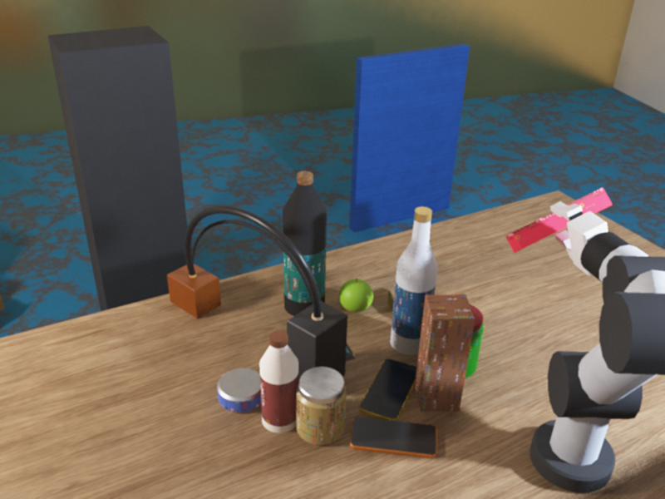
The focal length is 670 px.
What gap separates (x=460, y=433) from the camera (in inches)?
45.45

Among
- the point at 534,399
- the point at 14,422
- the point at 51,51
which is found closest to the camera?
the point at 14,422

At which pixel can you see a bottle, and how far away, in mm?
[307, 239], 1320 mm

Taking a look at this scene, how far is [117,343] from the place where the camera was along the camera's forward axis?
133.3cm

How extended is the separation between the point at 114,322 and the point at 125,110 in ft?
3.228

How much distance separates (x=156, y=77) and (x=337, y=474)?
151.3cm

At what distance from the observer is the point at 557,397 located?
101.9cm

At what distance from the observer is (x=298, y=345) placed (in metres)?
1.182

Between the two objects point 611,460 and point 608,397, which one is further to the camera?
point 611,460

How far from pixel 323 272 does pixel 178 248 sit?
122.6 centimetres

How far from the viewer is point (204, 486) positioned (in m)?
1.049

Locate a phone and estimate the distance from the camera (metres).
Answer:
(389, 390), 1.228 metres

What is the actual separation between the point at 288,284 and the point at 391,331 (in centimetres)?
23.4

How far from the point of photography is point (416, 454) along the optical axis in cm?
110.5

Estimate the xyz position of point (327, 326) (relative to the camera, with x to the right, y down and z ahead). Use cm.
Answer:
(-0.9, 13.3, 116.5)

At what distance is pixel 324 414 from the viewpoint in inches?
42.60

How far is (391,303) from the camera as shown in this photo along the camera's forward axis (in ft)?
4.762

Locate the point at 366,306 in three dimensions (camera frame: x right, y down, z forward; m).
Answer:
(0.072, 0.120, 1.418)

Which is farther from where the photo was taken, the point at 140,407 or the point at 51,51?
the point at 51,51
